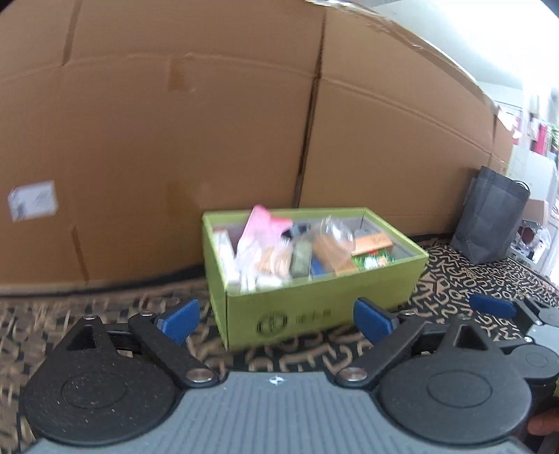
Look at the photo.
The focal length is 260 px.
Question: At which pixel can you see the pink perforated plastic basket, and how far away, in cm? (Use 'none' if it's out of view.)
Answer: none

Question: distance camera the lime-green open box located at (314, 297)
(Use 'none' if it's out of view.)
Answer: About 26.1 cm.

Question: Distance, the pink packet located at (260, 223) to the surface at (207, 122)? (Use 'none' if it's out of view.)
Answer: About 15.2 cm.

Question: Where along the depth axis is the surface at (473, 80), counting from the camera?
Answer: About 43.9 cm.

